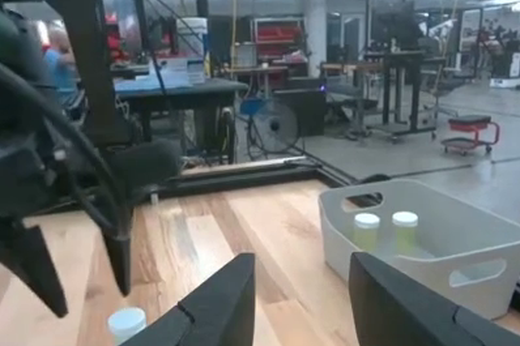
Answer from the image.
**Question:** Determine if the basket at pixel <465, 264> is positioned left of the end effector.
**Answer:** Nope.

**Question:** Distance of the basket at pixel <465, 264> from the lens, in m?
**Answer:** 0.351 meters.

